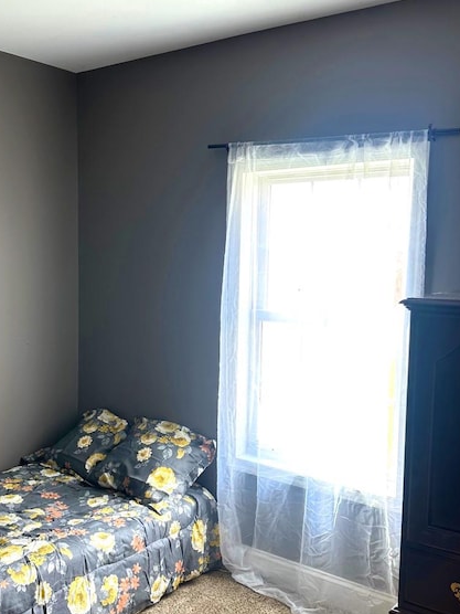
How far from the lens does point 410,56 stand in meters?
2.61

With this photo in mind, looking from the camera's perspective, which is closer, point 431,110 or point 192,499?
point 431,110

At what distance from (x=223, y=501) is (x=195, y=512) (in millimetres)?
141

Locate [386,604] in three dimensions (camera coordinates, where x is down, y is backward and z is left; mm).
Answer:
(1189, -2653, -623)

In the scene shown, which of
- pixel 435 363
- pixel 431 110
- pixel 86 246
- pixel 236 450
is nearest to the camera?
pixel 435 363

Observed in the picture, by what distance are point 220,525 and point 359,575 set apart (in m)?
0.69

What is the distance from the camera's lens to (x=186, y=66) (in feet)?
10.6

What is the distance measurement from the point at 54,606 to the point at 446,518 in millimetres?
1384

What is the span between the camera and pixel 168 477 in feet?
9.78

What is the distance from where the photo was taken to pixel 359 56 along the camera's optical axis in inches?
108

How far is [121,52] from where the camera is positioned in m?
3.29

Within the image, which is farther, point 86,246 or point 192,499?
point 86,246

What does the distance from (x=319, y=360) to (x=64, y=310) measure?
1.59 metres

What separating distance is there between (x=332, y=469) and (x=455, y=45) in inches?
66.4

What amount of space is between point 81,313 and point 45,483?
1037mm

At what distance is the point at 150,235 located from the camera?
3.41 m

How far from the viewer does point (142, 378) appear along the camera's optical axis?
3.47 metres

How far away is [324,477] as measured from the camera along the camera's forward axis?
9.11 ft

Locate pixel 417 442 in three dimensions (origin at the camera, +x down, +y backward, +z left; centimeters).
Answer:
(41, -204, -57)

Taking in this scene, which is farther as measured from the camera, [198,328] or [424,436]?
[198,328]

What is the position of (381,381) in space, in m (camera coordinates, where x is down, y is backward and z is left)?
(0.30, -2.65, -0.59)

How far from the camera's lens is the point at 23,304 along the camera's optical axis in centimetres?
343

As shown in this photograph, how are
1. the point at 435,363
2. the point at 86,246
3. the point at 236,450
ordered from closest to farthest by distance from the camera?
the point at 435,363 < the point at 236,450 < the point at 86,246
